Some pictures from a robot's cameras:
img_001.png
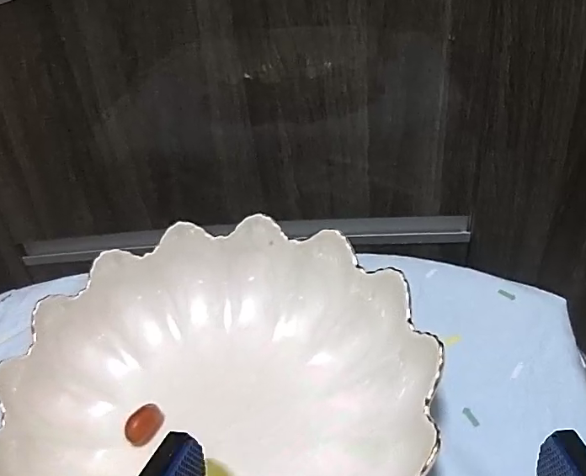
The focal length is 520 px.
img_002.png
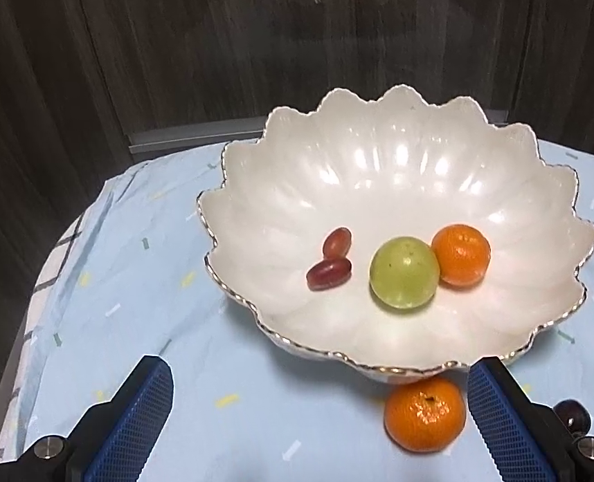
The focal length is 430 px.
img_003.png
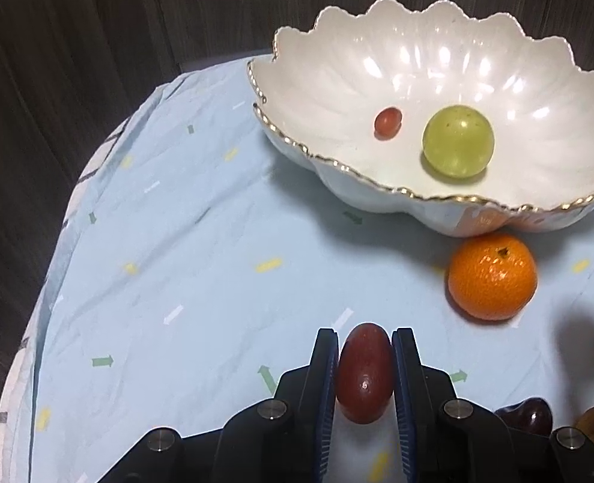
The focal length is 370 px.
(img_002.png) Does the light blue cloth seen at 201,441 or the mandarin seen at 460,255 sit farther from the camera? The mandarin.
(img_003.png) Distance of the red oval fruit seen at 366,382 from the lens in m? 0.100 m.
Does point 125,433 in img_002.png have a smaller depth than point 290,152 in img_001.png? Yep.
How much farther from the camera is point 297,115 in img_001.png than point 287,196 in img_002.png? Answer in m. 0.156 m.
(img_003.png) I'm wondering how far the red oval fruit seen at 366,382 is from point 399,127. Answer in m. 0.217 m.
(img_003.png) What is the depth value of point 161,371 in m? 0.181 m.
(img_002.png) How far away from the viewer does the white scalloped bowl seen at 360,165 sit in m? 0.388 m.
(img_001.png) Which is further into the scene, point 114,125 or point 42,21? Point 114,125.
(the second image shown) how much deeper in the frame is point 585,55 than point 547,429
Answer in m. 0.404 m.
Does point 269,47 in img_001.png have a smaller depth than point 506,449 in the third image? Nope.
